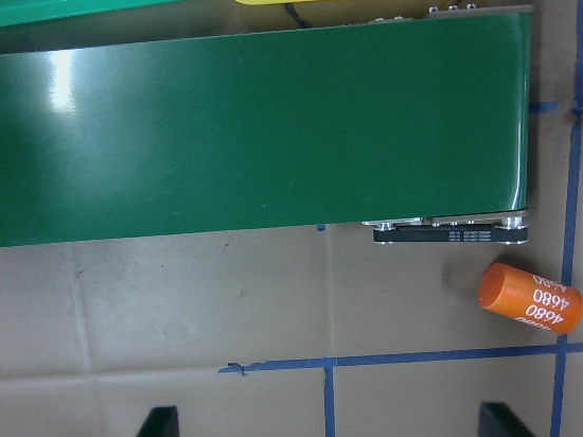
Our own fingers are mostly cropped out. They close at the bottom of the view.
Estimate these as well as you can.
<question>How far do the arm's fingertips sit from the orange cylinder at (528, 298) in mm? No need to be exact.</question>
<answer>356</answer>
